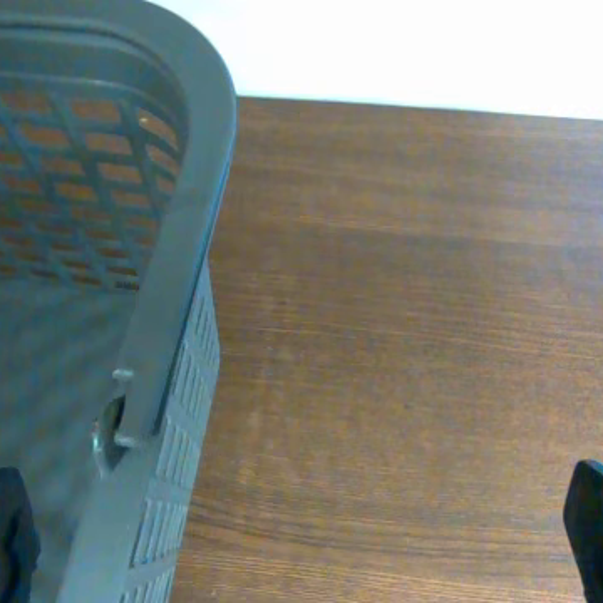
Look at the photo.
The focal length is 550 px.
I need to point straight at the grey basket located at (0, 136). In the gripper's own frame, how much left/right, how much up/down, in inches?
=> left by 6.5 in and up by 0.9 in
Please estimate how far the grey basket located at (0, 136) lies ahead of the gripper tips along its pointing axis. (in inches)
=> 9.2 in
